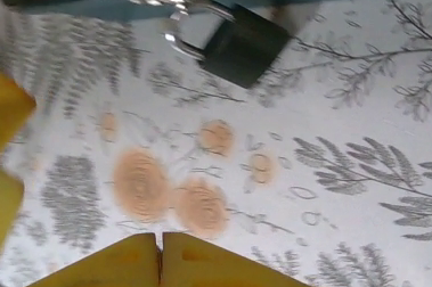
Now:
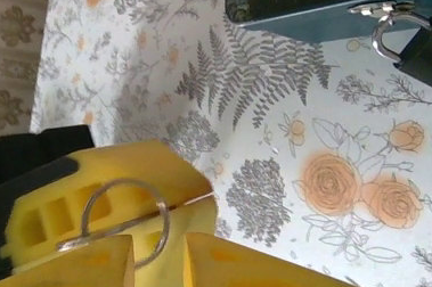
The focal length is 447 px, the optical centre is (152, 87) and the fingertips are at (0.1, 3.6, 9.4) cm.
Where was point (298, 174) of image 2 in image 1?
[110, 175]
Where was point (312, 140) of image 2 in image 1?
[124, 137]
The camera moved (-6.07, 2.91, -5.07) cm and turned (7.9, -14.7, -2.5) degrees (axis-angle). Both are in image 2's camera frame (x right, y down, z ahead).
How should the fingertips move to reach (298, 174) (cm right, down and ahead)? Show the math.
In image 1: (110, 175)
Lens distortion: small
Without the rotation = (110, 175) rotated by (-7.9, 14.7, 2.5) degrees = (221, 243)
Shift in x = 221 − 298 = -77 px
Pixels from centre = 221 − 152 = 69 px
Depth = (focal length × move right − pixels from centre × move ahead) ÷ shift = (447 × (-6.07) − 69 × (-5.07)) ÷ (-77) = (-2713.29 − (-349.83)) ÷ (-77) = -2363.46 ÷ (-77) = 30.7 cm
Right of the camera = (x − centre x) × depth ÷ focal length = (298 − 152) × 30.7 ÷ 447 = 10.0 cm
Down from the camera = (y − centre y) × depth ÷ focal length = (174 − 87) × 30.7 ÷ 447 = 6.0 cm
From the fingertips = (right, down, depth) − fingertips = (10.0, 6.0, 30.7) − (0.1, 3.6, 9.4) = (9.9, 2.4, 21.3) cm
Between the fingers? no
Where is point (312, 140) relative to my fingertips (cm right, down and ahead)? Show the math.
In image 1: (124, 137)
Lens distortion: small
Without the rotation = (124, 137) rotated by (-7.9, 14.7, 2.5) degrees = (237, 204)
Shift in x = 237 − 312 = -75 px
Pixels from centre = 237 − 152 = 85 px
Depth = (focal length × move right − pixels from centre × move ahead) ÷ shift = (447 × (-6.07) − 85 × (-5.07)) ÷ (-75) = (-2713.29 − (-430.95)) ÷ (-75) = -2282.34 ÷ (-75) = 30.4 cm
Right of the camera = (x − centre x) × depth ÷ focal length = (312 − 152) × 30.4 ÷ 447 = 10.9 cm
Down from the camera = (y − centre y) × depth ÷ focal length = (140 − 87) × 30.4 ÷ 447 = 3.6 cm
From the fingertips = (right, down, depth) − fingertips = (10.9, 3.6, 30.4) − (0.1, 3.6, 9.4) = (10.8, 0.0, 21.0) cm
Between the fingers? no
